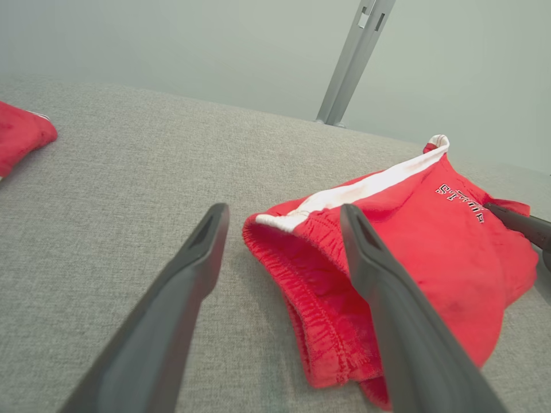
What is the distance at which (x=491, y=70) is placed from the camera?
69.5 cm

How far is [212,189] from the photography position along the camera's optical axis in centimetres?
22.4

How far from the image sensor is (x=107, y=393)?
0.170ft

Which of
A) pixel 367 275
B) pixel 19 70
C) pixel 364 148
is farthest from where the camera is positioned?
pixel 19 70

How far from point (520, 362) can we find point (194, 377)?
21.4 cm

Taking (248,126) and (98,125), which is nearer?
(98,125)

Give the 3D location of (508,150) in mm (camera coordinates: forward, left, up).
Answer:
(903, -783, 188)

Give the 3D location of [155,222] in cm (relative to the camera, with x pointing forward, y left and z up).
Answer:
(18.8, 8.0, -1.1)

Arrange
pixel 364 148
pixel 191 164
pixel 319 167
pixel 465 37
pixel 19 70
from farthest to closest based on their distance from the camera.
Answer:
pixel 465 37
pixel 19 70
pixel 364 148
pixel 319 167
pixel 191 164

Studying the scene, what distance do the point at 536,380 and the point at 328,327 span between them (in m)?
0.17

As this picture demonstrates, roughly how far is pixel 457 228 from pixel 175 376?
250 mm

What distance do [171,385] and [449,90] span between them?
886 millimetres

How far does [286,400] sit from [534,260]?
24.9cm

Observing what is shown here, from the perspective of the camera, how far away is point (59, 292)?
143mm

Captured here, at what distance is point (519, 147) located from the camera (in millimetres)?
901

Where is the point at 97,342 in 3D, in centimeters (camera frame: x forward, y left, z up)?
(13.4, 8.5, -6.5)

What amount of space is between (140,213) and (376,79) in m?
0.67

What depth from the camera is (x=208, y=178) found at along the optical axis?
232 millimetres

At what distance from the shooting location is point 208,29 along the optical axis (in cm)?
53.8

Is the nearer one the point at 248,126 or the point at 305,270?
the point at 305,270

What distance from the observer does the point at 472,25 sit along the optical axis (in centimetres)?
61.0

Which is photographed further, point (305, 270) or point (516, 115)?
point (516, 115)

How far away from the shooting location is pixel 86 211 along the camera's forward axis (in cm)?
18.1
